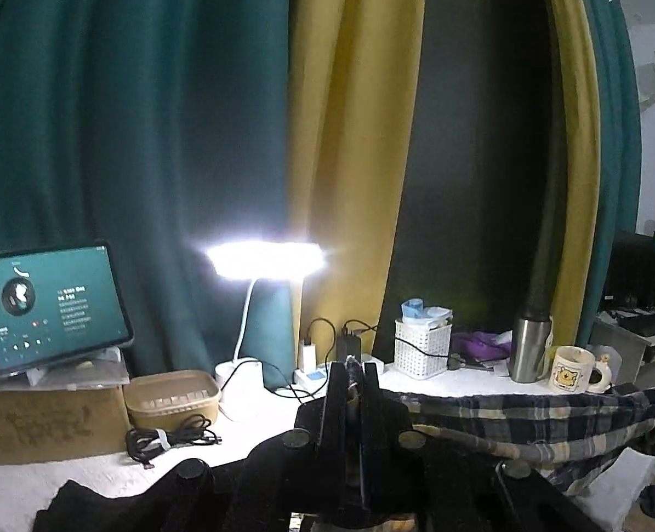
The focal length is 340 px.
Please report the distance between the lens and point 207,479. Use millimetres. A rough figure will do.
62 millimeters
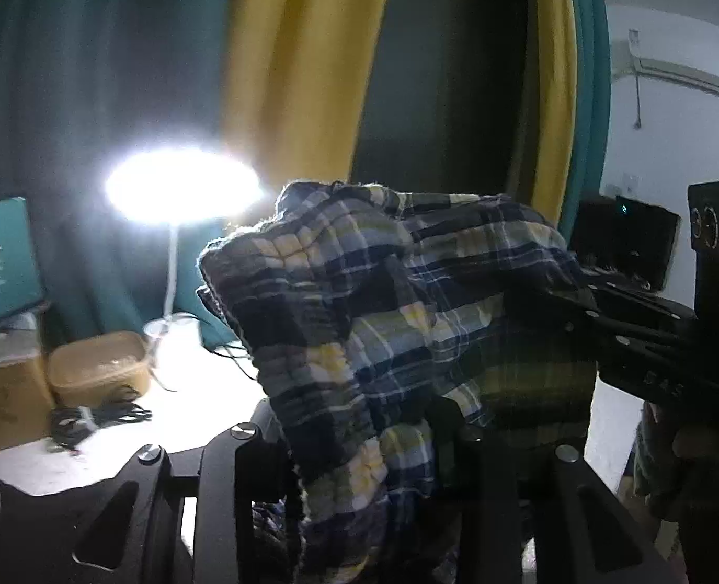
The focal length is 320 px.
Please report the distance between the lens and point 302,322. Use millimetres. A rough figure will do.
77 millimeters
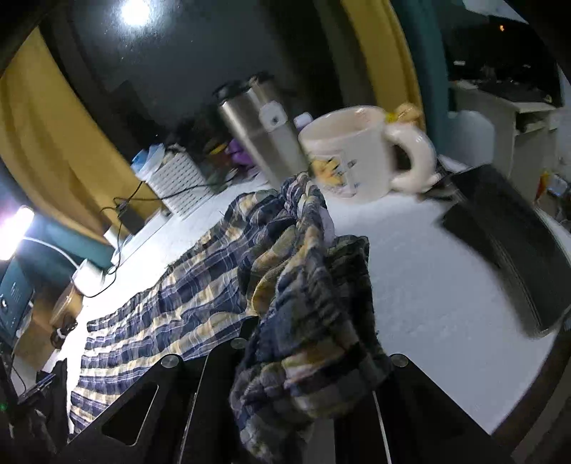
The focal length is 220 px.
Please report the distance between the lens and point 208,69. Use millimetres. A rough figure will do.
380 millimeters
